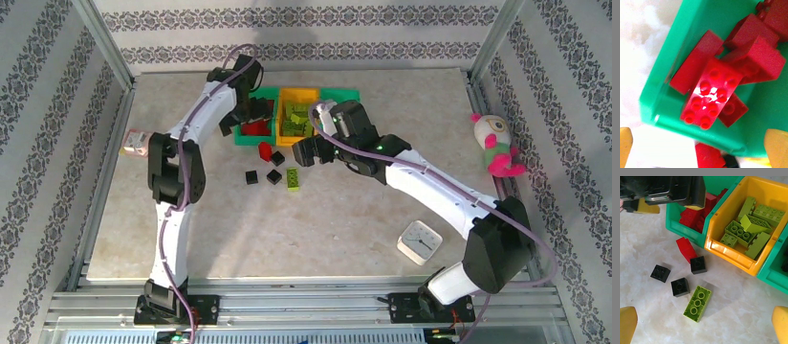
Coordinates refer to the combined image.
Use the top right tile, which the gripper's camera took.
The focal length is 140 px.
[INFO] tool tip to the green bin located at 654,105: 0.037 m.
